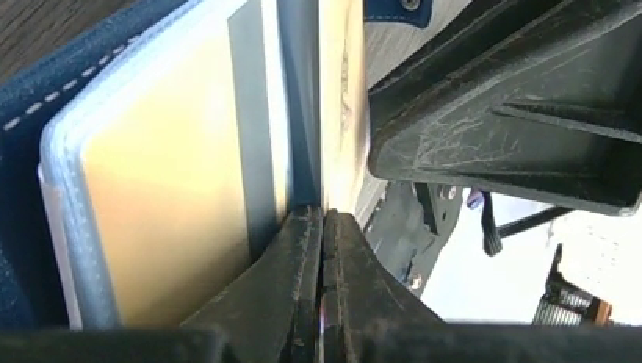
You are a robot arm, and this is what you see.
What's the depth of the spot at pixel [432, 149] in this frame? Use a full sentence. Along the camera's viewing axis, the spot at pixel [432, 149] is 7.1 inches out.
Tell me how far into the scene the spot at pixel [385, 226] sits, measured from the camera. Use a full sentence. The image puts the spot at pixel [385, 226] at a depth of 13.5 inches.
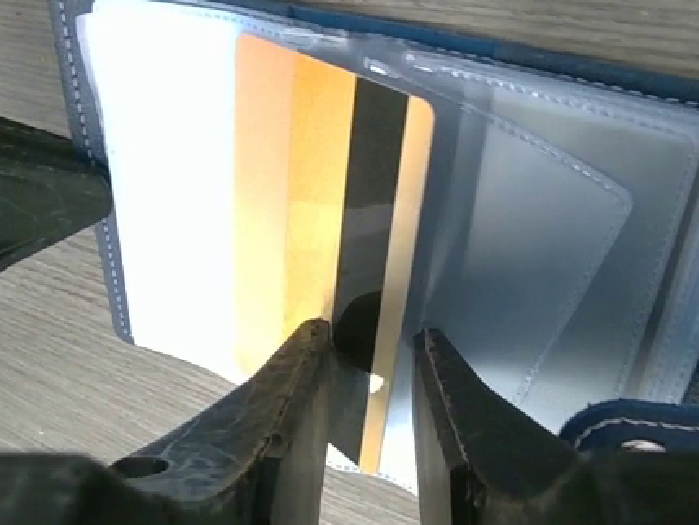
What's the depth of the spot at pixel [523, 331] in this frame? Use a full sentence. Along the camera's viewing axis, the spot at pixel [523, 331] is 5.6 inches out.
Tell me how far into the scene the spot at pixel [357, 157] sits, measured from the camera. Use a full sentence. The image puts the spot at pixel [357, 157] at a depth of 5.7 inches.
